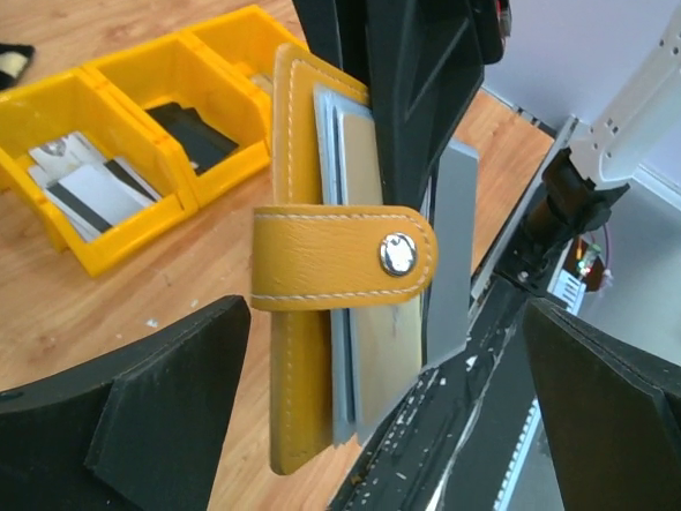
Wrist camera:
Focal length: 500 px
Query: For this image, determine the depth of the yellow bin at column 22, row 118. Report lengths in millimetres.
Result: About 472 millimetres.
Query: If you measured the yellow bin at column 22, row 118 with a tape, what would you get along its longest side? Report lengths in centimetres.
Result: About 18.6 centimetres.
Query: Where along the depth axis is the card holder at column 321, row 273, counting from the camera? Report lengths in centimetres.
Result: About 10.2 centimetres.
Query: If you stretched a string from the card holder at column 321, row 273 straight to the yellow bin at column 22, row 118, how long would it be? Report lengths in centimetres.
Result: About 51.3 centimetres.
